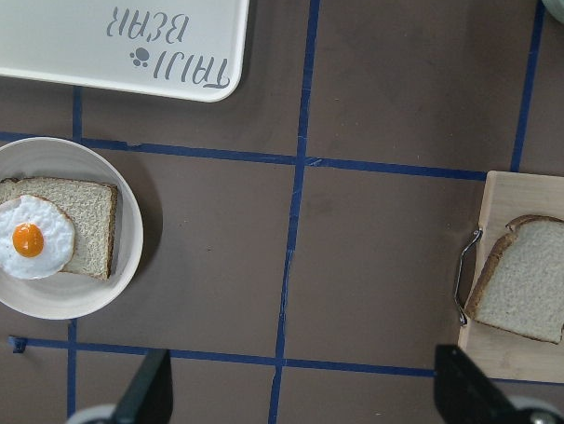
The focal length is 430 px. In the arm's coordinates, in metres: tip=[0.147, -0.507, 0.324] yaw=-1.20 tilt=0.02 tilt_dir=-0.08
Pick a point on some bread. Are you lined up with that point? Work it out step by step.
Bread: pixel (517, 295)
Going straight down, the gripper lands at: (277, 223)
Offset right in the image: about 0.262 m
Offset up in the image: about -0.083 m
Image right, in the arm's axes = (cos(yaw), sin(yaw)) = (cos(-1.20), sin(-1.20)) = (0.362, -0.932)
Image up, in the arm's axes = (-sin(yaw), cos(yaw)) = (0.932, 0.362)
Move = offset right * image right + offset up * image up = 0.262 * (0.362, -0.932) + (-0.083) * (0.932, 0.362) = (0.017, -0.274) m
Goal = tip + move = (0.147, -0.507) + (0.017, -0.274) = (0.164, -0.781) m
Length of the move = sqrt(0.017^2 + (-0.274)^2) = 0.275 m
Lined up (within 0.02 m)? 0.275 >= 0.02, so no
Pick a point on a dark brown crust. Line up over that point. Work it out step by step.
Dark brown crust: pixel (517, 223)
Going straight down, the gripper lands at: (277, 223)
Offset right in the image: about 0.259 m
Offset up in the image: about -0.003 m
Image right, in the arm's axes = (cos(yaw), sin(yaw)) = (cos(-1.20), sin(-1.20)) = (0.362, -0.932)
Image up, in the arm's axes = (-sin(yaw), cos(yaw)) = (0.932, 0.362)
Move = offset right * image right + offset up * image up = 0.259 * (0.362, -0.932) + (-0.003) * (0.932, 0.362) = (0.091, -0.242) m
Goal = tip + move = (0.147, -0.507) + (0.091, -0.242) = (0.238, -0.749) m
Length of the move = sqrt(0.091^2 + (-0.242)^2) = 0.259 m
Lined up before the move (within 0.02 m)? 0.259 >= 0.02, so no
